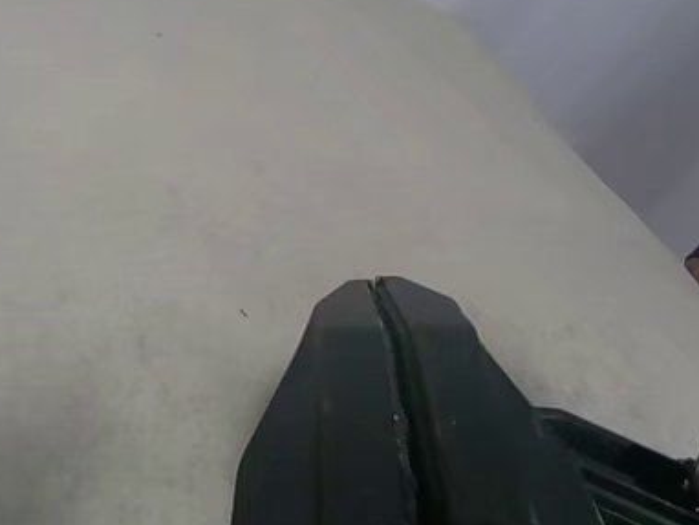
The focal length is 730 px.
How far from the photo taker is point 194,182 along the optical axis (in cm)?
26.9

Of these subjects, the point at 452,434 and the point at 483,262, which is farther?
the point at 483,262

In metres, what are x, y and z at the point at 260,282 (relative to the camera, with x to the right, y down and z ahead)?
(-0.031, 0.007, 0.251)

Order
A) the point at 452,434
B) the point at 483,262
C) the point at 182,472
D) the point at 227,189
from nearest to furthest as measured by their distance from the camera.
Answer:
the point at 452,434 → the point at 182,472 → the point at 227,189 → the point at 483,262

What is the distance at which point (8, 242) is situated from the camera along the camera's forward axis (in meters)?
0.192

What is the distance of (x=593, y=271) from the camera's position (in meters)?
0.477

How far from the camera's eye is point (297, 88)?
39.4cm

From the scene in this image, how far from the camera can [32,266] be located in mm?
192

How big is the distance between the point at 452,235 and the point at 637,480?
176 millimetres

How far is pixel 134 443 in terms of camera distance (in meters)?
0.175

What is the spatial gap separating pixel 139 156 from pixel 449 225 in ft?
0.607

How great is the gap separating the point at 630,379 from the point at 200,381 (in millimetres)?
270

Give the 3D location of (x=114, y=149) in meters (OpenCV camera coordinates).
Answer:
(-0.084, -0.040, 0.251)

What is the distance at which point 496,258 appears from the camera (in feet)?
1.299

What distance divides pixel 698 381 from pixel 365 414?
1.454ft

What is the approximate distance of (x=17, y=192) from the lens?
0.207 metres

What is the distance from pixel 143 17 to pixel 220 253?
15.8 centimetres

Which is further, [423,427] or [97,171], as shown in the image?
[97,171]

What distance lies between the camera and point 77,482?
15.8 centimetres

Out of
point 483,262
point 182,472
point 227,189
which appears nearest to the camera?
point 182,472

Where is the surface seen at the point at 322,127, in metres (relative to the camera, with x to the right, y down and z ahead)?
(-0.014, -0.072, 0.380)

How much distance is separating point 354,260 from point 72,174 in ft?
0.398

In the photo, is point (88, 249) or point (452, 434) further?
point (88, 249)
